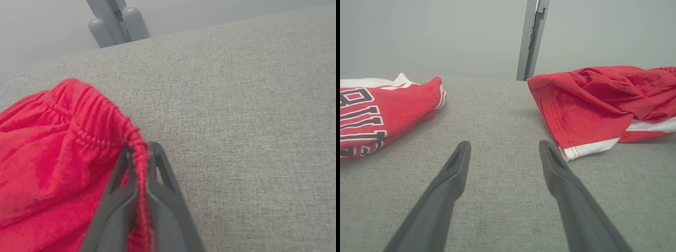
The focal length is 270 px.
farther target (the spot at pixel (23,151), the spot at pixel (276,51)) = spot at pixel (276,51)
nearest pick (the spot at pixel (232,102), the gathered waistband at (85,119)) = gathered waistband at (85,119)
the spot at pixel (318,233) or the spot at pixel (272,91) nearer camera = spot at pixel (318,233)
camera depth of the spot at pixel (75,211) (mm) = 123
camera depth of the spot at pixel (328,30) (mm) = 221
